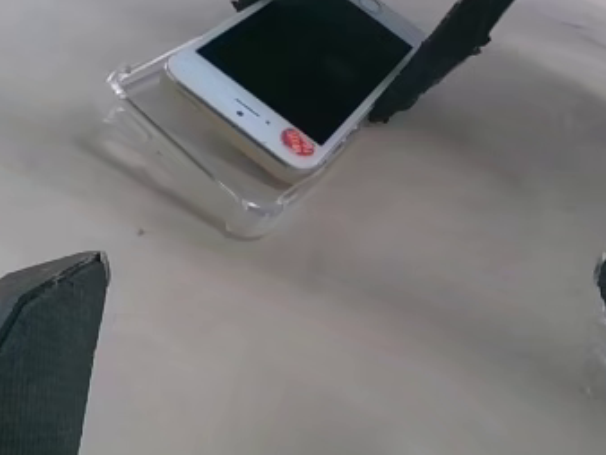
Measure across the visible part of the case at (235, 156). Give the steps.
True size ≈ 6.7 cm
Edge pixels: (107, 94), (307, 191)
Size in pixels = √((307 - 107)² + (191 - 94)²) = 222 px
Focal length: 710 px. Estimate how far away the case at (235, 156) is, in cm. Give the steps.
Distance from the camera = focal length · true size / size in pixels = 710 · 6.7 / 222 = 21.4 cm
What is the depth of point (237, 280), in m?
0.169
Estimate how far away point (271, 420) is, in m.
0.140
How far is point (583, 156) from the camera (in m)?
0.276
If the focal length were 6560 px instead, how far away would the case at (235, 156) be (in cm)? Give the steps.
Distance from the camera = focal length · true size / size in pixels = 6560 · 6.7 / 222 = 198.0 cm
